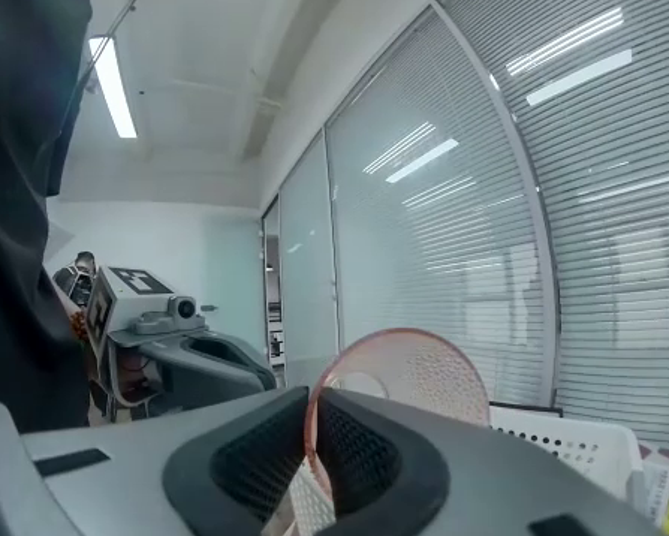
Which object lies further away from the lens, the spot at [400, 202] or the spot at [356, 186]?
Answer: spot at [356, 186]
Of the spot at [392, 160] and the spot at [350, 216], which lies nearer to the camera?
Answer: spot at [392, 160]
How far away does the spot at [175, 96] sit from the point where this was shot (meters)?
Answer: 2.03
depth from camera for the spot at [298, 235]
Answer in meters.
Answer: 2.02
